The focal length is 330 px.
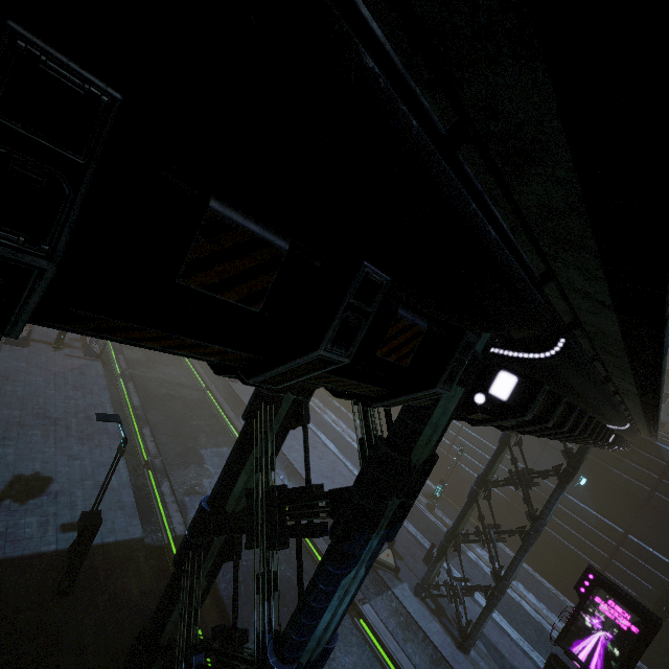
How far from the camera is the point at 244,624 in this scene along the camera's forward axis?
1221 cm

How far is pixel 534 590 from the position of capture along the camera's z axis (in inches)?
846

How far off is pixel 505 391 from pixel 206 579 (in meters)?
6.52

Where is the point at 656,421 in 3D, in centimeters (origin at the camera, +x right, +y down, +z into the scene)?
(1102, 298, 1143)

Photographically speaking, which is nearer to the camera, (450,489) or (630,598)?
(630,598)

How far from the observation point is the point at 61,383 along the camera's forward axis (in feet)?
61.4

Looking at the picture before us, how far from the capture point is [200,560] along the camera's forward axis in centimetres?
597

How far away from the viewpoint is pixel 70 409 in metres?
17.0

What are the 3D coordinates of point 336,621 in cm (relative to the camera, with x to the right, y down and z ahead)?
(2, 379, 442)

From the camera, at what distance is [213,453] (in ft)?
69.4

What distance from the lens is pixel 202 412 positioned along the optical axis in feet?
83.0

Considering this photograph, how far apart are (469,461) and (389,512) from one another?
28.0 meters

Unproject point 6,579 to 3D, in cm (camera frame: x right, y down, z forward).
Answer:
(-909, 680, 927)

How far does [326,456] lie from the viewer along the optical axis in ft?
83.9

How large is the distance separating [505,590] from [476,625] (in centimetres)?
205

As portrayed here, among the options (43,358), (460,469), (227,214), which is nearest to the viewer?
(227,214)

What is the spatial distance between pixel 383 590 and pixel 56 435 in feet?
54.5

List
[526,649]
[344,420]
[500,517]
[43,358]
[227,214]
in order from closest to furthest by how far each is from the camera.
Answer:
[227,214] < [526,649] < [43,358] < [500,517] < [344,420]

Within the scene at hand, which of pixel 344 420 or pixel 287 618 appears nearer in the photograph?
pixel 287 618

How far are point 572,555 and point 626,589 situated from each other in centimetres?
288

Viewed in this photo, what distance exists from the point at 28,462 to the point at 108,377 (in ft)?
35.5

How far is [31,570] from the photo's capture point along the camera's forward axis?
9.76m
